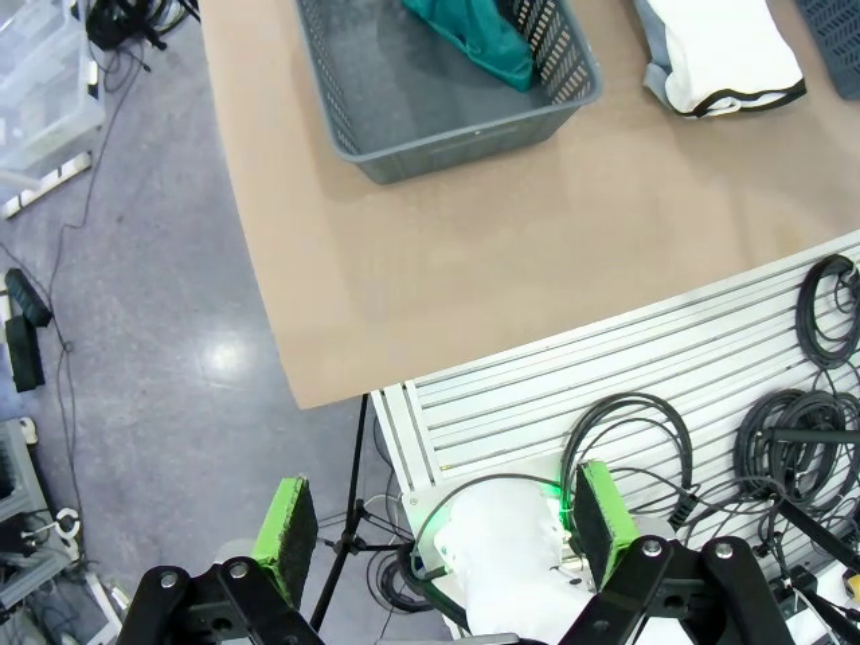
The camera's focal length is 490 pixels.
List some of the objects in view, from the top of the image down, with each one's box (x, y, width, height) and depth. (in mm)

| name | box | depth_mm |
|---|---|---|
| gray plastic basket | [296, 0, 306, 184] | 464 |
| green cloth | [403, 0, 130, 91] | 419 |
| folded white shirt | [637, 0, 169, 117] | 389 |
| clear plastic bin | [0, 32, 105, 140] | 1317 |
| black tripod | [309, 394, 90, 239] | 1055 |

